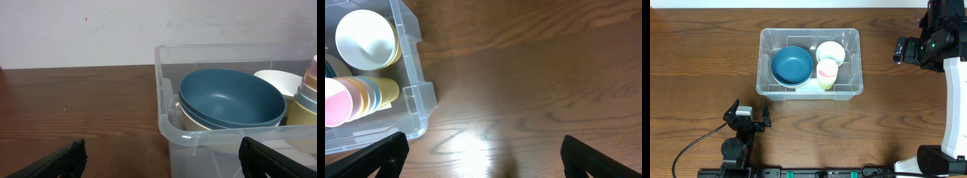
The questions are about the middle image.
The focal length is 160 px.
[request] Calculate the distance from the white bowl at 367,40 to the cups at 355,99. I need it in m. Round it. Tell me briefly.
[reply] Roughly 0.17 m in a straight line.
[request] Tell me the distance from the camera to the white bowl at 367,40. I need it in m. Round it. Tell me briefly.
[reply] Around 0.35 m.
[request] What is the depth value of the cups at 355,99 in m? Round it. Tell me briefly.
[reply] Approximately 0.25 m.
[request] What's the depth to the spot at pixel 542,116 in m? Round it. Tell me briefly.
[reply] Approximately 0.40 m.
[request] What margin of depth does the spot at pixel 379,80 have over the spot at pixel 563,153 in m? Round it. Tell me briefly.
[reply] About 0.24 m further away.
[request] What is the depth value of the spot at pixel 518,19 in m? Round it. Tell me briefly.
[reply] Roughly 0.38 m.
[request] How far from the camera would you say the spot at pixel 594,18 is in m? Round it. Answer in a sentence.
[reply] It's 0.37 m away.
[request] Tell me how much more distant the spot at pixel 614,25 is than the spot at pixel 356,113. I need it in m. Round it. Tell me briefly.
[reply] 0.12 m more distance.
